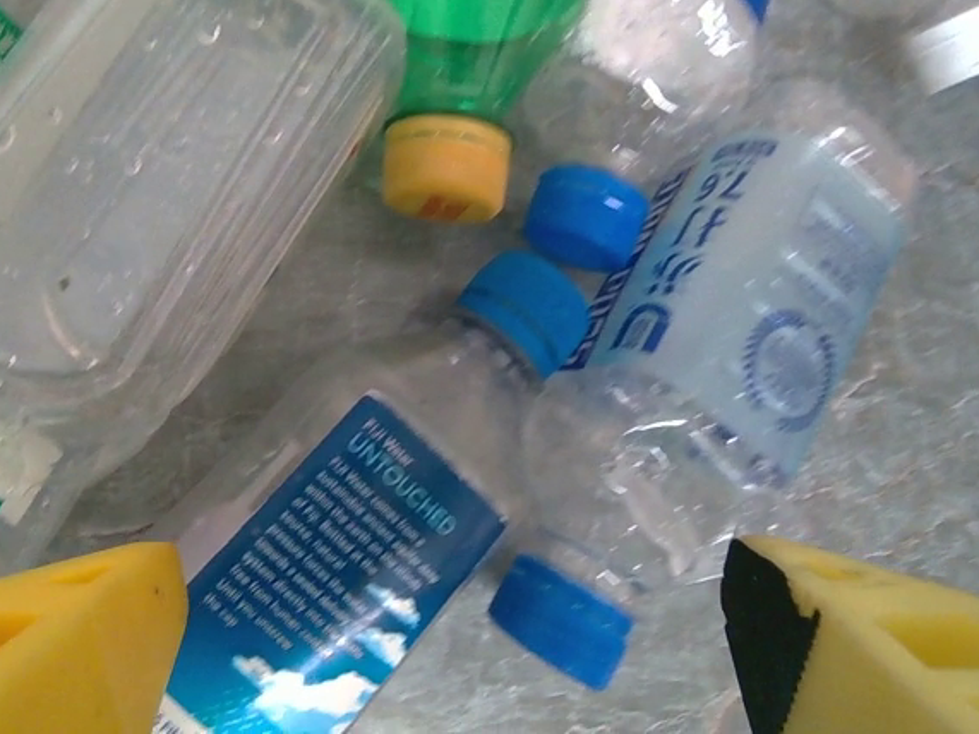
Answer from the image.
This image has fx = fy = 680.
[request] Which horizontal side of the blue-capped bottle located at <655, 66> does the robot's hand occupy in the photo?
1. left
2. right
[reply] 1. left
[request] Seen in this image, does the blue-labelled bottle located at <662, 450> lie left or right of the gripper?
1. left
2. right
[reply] 2. right
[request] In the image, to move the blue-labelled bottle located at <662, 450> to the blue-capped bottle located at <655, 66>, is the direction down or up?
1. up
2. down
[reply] 1. up
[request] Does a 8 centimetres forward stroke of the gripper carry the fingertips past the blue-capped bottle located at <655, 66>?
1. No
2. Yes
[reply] 1. No
